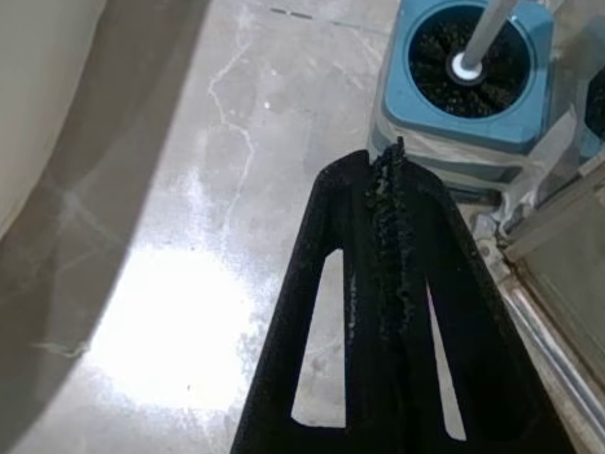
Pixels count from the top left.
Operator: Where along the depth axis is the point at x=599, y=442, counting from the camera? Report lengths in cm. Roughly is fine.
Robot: Approx. 58 centimetres.
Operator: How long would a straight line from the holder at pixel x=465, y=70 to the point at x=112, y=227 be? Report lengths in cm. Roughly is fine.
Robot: Approx. 29 centimetres.
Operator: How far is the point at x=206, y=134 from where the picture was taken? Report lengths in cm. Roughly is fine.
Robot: Approx. 65 centimetres.
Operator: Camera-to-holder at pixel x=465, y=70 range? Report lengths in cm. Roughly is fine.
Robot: Approx. 50 centimetres.
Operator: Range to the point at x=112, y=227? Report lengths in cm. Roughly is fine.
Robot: Approx. 63 centimetres.
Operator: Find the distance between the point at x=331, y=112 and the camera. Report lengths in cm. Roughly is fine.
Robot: Approx. 66 centimetres.
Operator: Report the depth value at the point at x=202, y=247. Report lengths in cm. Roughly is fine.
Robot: Approx. 63 centimetres.
